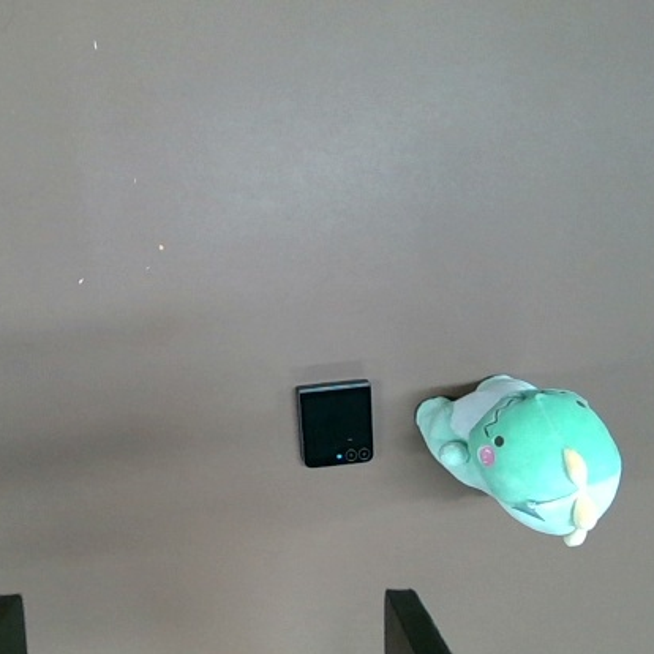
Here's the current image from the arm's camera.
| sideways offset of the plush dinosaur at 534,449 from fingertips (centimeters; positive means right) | 22.0 |
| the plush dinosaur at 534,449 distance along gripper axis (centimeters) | 26.8 |
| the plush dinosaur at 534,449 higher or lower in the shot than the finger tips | higher |
